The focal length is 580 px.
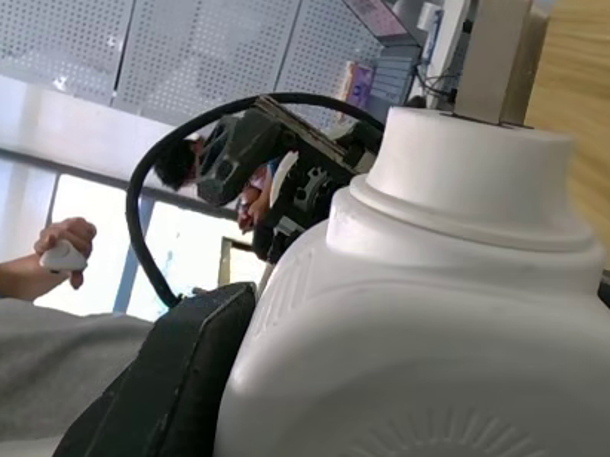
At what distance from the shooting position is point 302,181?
20.8 centimetres

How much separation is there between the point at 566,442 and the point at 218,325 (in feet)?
0.148

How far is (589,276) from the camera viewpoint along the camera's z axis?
67 mm

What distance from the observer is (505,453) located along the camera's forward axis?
6.5 cm

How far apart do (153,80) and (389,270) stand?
1435 mm

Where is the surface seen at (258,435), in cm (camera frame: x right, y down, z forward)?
(-0.5, 2.3, 6.5)

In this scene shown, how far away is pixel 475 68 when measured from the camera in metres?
0.073

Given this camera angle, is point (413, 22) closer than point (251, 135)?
No

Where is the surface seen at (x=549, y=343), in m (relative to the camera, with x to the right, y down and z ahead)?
(0.027, 0.013, 0.061)

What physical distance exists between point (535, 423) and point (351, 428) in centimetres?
2.1

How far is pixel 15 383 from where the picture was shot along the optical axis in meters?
0.707

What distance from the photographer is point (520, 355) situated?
6.1cm

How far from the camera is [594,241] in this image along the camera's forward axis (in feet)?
0.229

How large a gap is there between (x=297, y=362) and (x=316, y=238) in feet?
0.080

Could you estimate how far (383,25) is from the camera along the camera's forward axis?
116.2 cm

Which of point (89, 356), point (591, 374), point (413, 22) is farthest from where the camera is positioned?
point (413, 22)

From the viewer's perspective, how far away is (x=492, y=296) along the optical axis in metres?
0.064

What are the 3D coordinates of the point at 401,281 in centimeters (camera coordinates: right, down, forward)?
(1.1, 0.6, 6.5)

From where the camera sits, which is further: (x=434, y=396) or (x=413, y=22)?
(x=413, y=22)

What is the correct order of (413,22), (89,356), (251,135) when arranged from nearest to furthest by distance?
(251,135)
(89,356)
(413,22)

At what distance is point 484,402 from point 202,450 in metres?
0.033

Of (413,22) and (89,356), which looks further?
(413,22)
